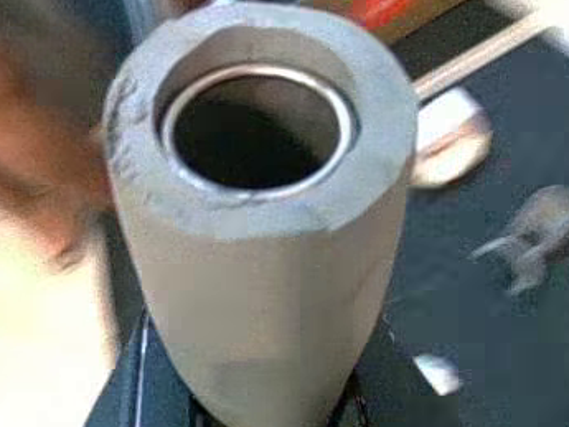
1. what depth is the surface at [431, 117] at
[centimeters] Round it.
91
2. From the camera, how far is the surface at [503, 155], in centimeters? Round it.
87
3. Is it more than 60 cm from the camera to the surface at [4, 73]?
Yes.
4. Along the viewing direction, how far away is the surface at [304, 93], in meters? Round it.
0.07
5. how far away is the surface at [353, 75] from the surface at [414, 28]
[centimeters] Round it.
99
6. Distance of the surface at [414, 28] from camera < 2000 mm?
Yes.
